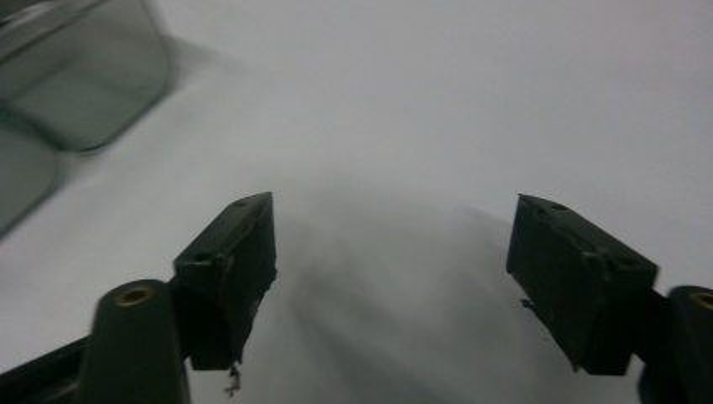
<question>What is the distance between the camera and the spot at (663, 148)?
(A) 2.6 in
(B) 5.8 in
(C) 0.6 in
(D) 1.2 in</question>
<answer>(B) 5.8 in</answer>
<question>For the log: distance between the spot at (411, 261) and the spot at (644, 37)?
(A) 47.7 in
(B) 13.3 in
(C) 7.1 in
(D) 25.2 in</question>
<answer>(C) 7.1 in</answer>
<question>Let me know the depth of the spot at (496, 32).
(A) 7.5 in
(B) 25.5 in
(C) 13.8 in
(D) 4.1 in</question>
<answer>(A) 7.5 in</answer>
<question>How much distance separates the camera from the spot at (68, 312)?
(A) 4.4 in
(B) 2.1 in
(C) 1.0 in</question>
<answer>(A) 4.4 in</answer>
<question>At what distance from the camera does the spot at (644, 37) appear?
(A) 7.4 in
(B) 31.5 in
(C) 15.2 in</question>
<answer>(A) 7.4 in</answer>
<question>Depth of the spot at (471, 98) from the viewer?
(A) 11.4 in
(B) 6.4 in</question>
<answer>(B) 6.4 in</answer>
